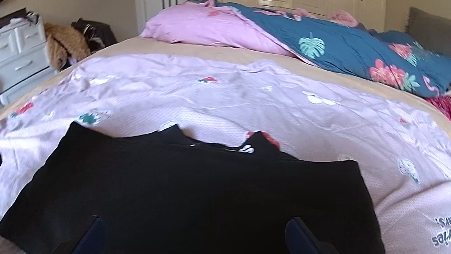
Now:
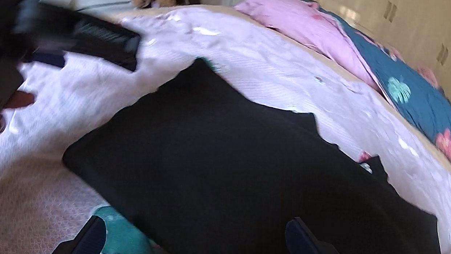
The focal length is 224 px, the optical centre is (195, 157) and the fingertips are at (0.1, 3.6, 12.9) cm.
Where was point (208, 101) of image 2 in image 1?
[84, 156]
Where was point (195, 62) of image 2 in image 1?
[70, 126]
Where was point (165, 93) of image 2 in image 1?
[52, 164]
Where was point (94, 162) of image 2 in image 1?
[25, 227]
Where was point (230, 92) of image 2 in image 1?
[101, 139]
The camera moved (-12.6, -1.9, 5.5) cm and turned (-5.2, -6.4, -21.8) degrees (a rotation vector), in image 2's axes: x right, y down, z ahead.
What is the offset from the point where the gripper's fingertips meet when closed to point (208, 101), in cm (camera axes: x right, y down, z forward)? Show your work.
Match in image 1: (84, 156)
Lens distortion: too large to triangulate
Estimated depth ≈ 25.3 cm
Right of the camera = (x - centre x) × depth / focal length = (208 - 195) × 25.3 / 224 = 1.5 cm
Down from the camera = (y - centre y) × depth / focal length = (101 - 157) × 25.3 / 224 = -6.3 cm
From the fingertips = (right, down, depth) - fingertips = (1.5, -6.3, 25.3) - (0.1, 3.6, 12.9) = (1.4, -9.9, 12.4) cm
Would closing now pinch that exact spot? no
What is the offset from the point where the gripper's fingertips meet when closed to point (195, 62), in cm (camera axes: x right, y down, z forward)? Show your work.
Match in image 1: (70, 126)
Lens distortion: too large to triangulate
Estimated depth ≈ 26.9 cm
Right of the camera ≈ 0.0 cm
Down from the camera ≈ -12.2 cm
From the fingertips = (right, down, depth) - fingertips = (0.0, -12.2, 26.9) - (0.1, 3.6, 12.9) = (-0.1, -15.8, 14.0) cm
Would closing now pinch that exact spot? no
